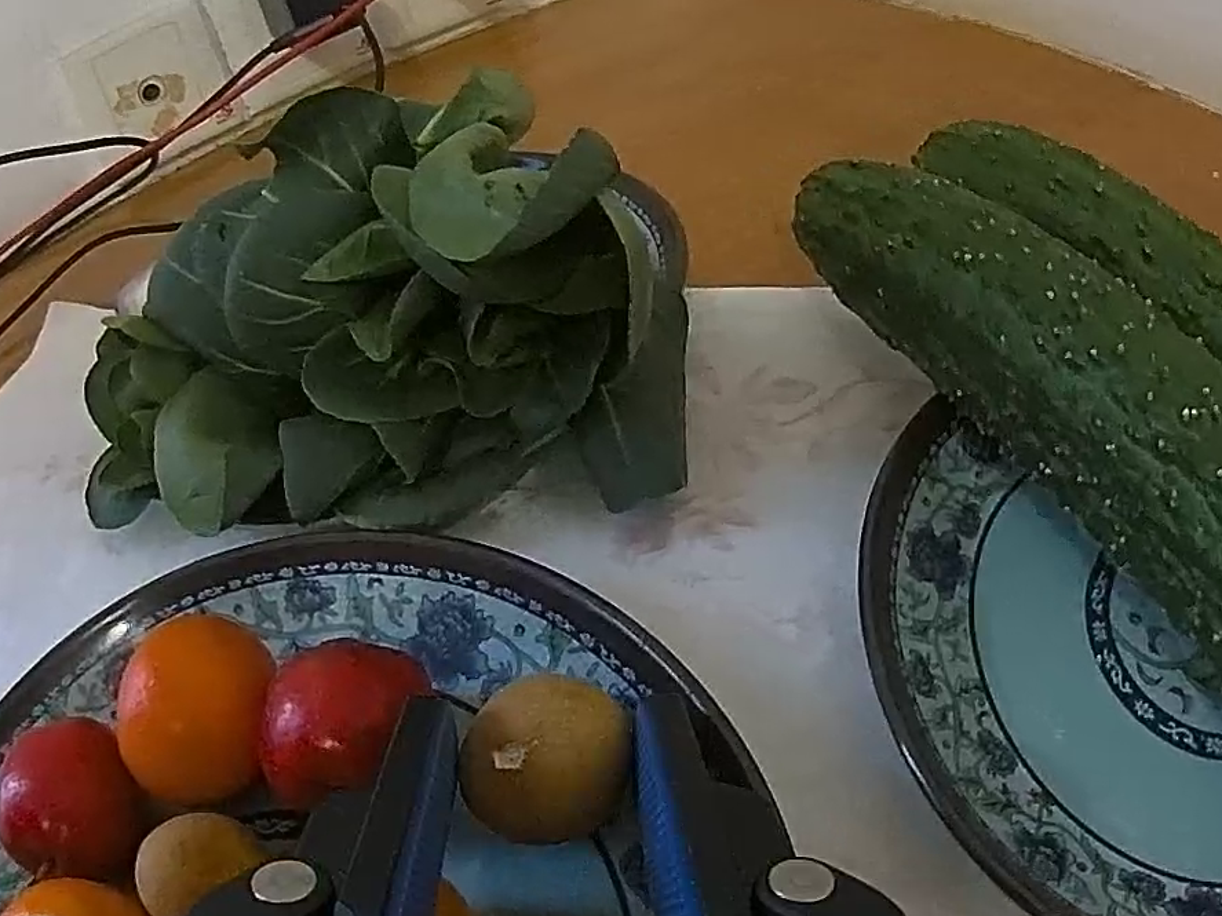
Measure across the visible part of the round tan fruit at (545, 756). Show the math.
True span ≈ 2.5 cm
Endpoints: (542, 843), (549, 673)
Span in pixels = √((549 - 542)² + (843 - 673)²) = 170 px
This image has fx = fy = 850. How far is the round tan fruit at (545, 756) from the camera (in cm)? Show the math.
Distance from the camera = focal length · true span / span in pixels = 850 · 2.5 / 170 = 12.5 cm
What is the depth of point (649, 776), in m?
0.10
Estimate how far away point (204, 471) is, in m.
0.17
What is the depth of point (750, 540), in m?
0.17
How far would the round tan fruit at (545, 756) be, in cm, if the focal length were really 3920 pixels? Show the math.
Distance from the camera = focal length · true span / span in pixels = 3920 · 2.5 / 170 = 57.6 cm
